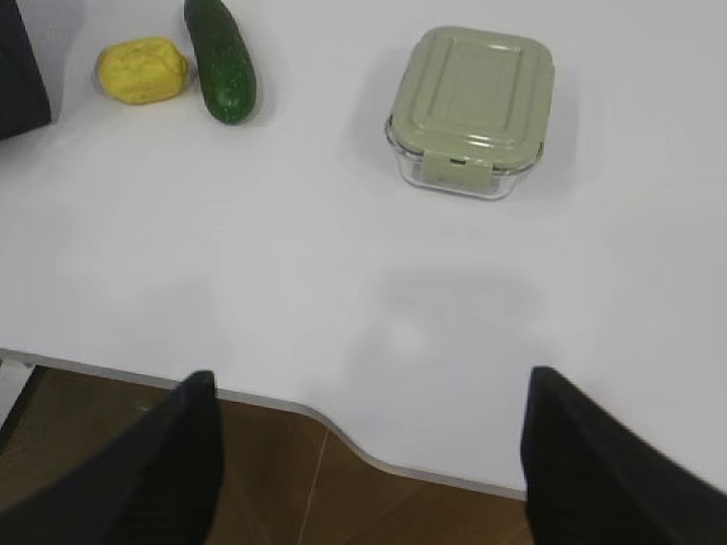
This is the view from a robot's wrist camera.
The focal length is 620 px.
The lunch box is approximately 10.6 centimeters in width.
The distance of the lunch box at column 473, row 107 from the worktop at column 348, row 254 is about 13.1 centimeters.
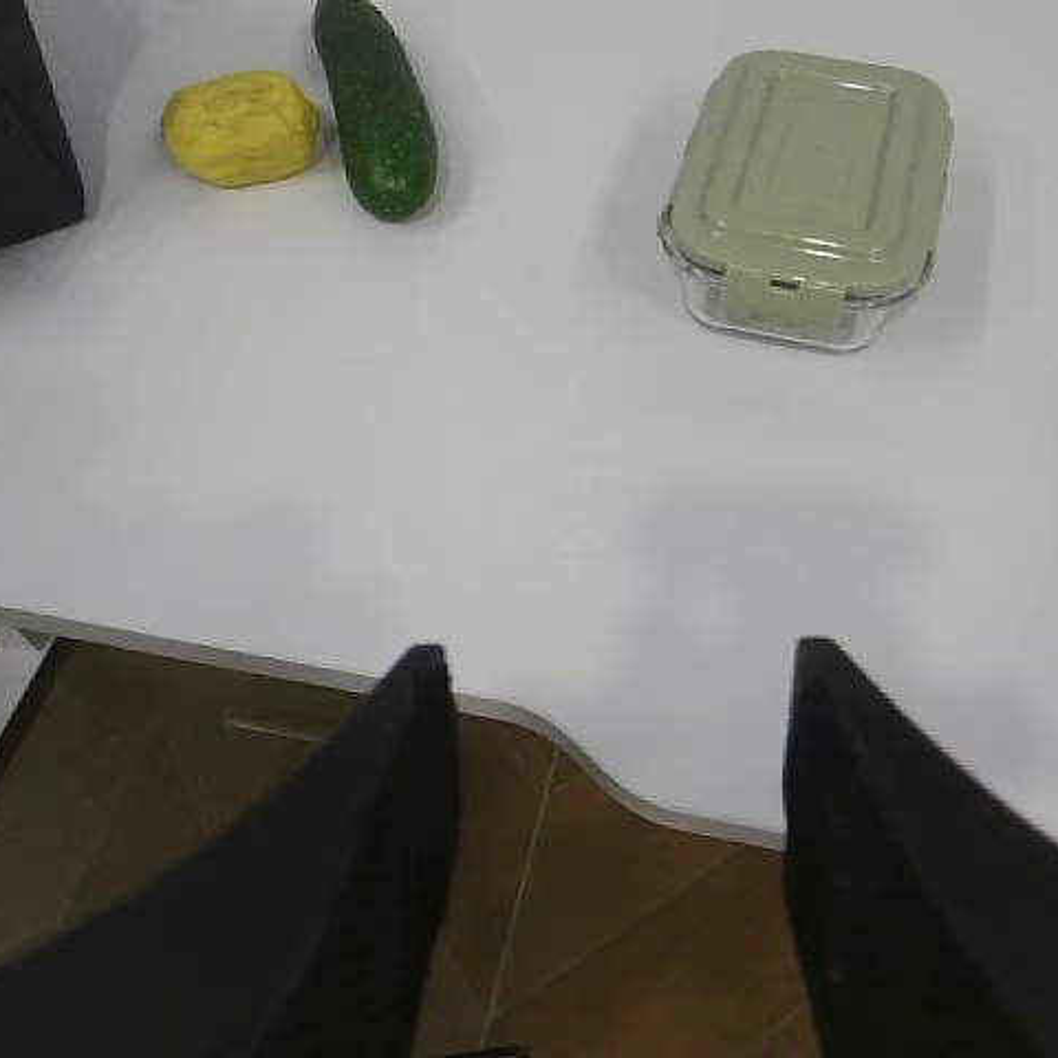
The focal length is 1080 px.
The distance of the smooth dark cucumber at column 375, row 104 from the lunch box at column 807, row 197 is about 20.4 centimeters.
